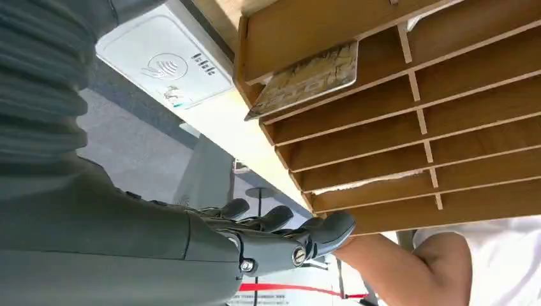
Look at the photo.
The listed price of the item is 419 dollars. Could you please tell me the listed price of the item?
419 dollars

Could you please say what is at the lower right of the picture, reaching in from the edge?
It is a person's bare arm.

From the camera, how far is the spot at pixel (x=131, y=119), in mm? Format: JSON
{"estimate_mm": 1671}

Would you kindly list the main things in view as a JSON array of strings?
["robotic hand", "wooden rack with slots", "thin brownish card", "white device with a contactless symbol", "person's arm"]

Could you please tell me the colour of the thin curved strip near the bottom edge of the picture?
Red

Could you check which is nearer to the camera, the spot at pixel (x=258, y=147) or the white card sensor at (x=163, y=64)? Format: JSON
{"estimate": "white card sensor at (x=163, y=64)"}

